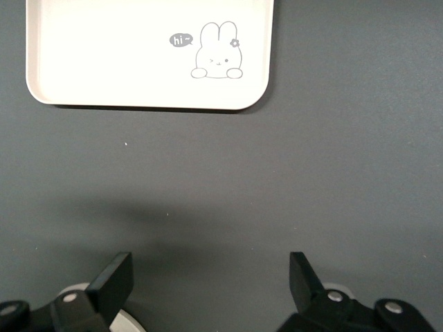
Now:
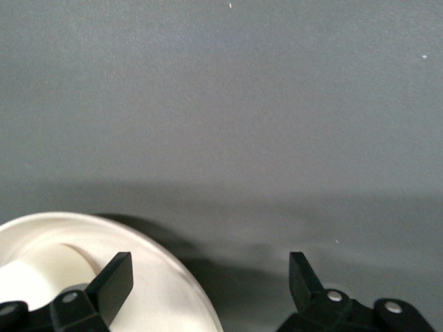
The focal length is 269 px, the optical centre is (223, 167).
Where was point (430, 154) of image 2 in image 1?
[258, 292]
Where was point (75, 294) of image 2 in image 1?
on the gripper
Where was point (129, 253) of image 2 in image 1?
on the gripper
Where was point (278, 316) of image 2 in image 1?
out of view
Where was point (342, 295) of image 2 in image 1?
on the gripper
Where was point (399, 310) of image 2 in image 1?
on the gripper
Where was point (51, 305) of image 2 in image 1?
on the gripper
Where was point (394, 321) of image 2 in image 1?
on the gripper
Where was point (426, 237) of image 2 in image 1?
out of view
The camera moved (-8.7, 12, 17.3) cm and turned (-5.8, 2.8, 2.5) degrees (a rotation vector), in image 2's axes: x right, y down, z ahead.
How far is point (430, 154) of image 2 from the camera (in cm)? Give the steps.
Match in image 1: (258, 292)
Lens distortion: small
Without the rotation = (258, 292) rotated by (5.8, -2.8, -2.5) degrees = (248, 258)
Parallax in x = 248 - 430 = -182 px
Pixels from centre = 248 - 223 = 25 px
Depth = (focal length · move right - pixels from centre · move ahead) / parallax = (269 · (-8.7) - 25 · 17.3) / (-182) = (-2340.3 - 432.5) / (-182) = -2772.8 / (-182) = 15.2 cm
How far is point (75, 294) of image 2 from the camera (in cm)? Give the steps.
Match in image 1: it moves with the camera, so can't triangulate
Depth ≈ 10.9 cm
